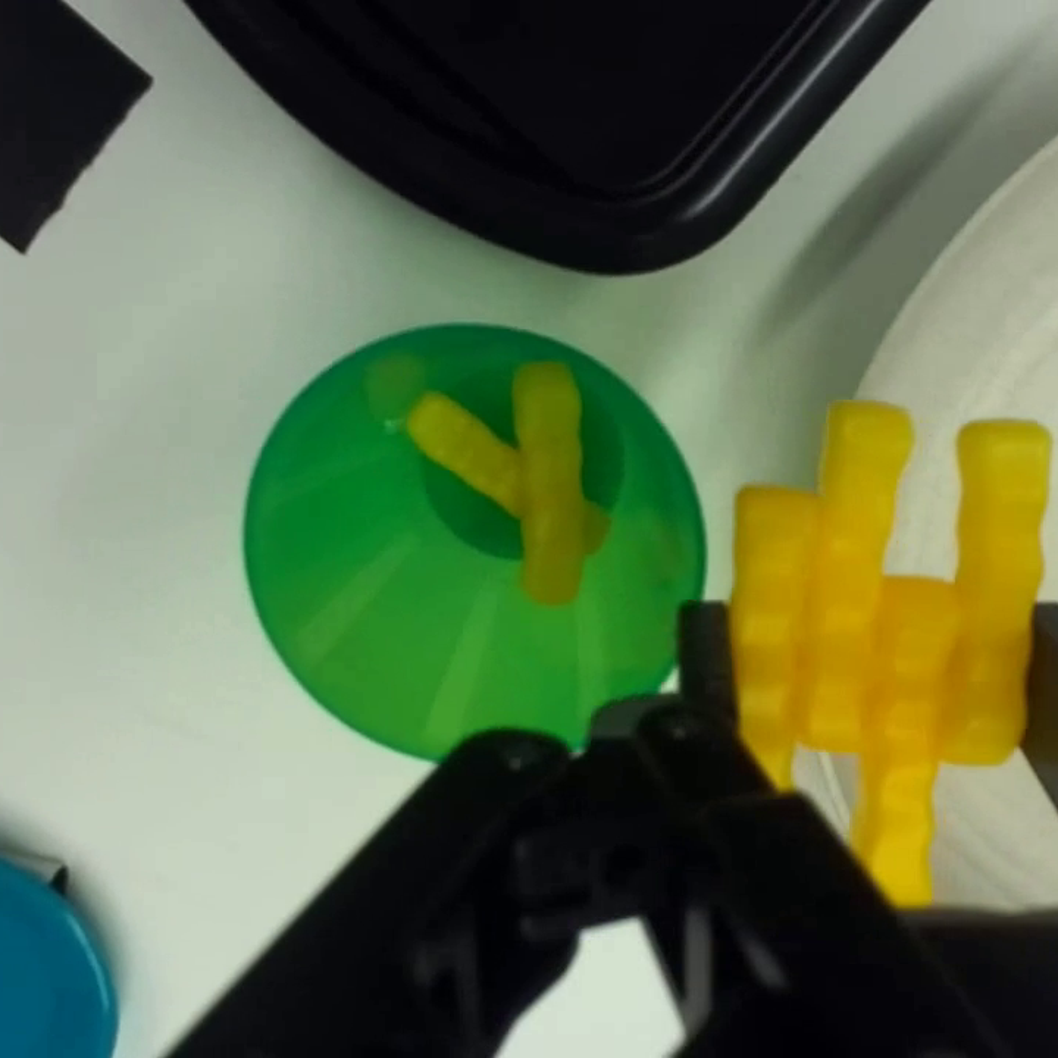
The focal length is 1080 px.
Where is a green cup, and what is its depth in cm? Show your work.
Location: (422, 648)
Edges: (245, 562), (700, 515)
Size in pixels = √((700 - 245)² + (562 - 515)²) = 457 px
Physical size ≈ 8.1 cm
Distance from the camera = focal length · physical size / size in pixels = 1080 · 8.1 / 457 = 19.1 cm
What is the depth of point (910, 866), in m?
0.17
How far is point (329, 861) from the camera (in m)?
0.29
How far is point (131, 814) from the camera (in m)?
0.28
